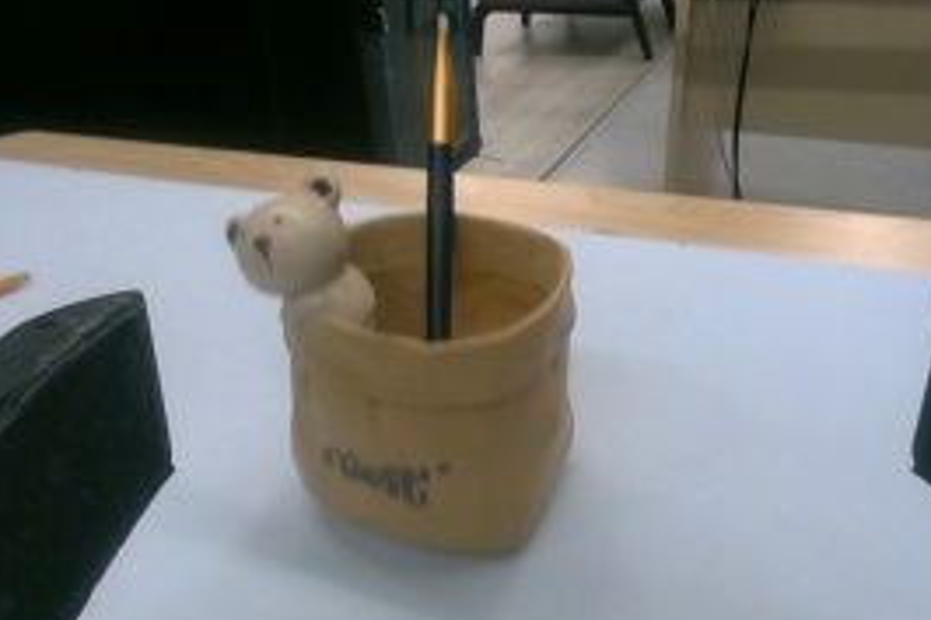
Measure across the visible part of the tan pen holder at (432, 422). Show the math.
Real size ≈ 7.2 cm
Edges: (295, 383), (565, 383)
Size in pixels = 565 - 295 = 270 px
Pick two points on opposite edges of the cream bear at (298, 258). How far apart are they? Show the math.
Real size ≈ 2.9 cm
Edges: (278, 196), (316, 313)
Size in pixels = √((316 - 278)² + (313 - 196)²) = 123 px
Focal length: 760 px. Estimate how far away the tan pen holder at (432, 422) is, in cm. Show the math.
Distance from the camera = focal length · real size / size in pixels = 760 · 7.2 / 270 = 20.3 cm
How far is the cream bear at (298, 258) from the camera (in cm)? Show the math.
Distance from the camera = focal length · real size / size in pixels = 760 · 2.9 / 123 = 17.9 cm
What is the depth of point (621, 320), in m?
0.317
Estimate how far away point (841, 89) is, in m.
1.361
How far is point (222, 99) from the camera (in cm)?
148.6
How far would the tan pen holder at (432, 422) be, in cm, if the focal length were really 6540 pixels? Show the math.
Distance from the camera = focal length · real size / size in pixels = 6540 · 7.2 / 270 = 174.4 cm
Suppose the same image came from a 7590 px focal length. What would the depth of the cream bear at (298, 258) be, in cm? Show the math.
Distance from the camera = focal length · real size / size in pixels = 7590 · 2.9 / 123 = 179.0 cm
